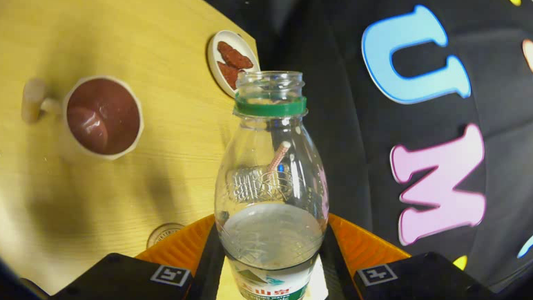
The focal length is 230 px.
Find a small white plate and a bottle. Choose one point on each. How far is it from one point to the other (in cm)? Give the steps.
Small white plate: pixel (227, 36), depth ~ 59.2 cm
Bottle: pixel (270, 198), depth ~ 9.5 cm
Difference across the image ~ 34.5 cm
Depth difference = 59.2 - 9.5 = 49.7 cm
Distance = sqrt(difference across the image**2 + depth difference**2) = sqrt(34.5**2 + 49.7**2) = 60.5 cm
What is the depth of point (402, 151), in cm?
52.0
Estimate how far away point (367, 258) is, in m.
0.080
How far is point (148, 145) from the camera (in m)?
0.333
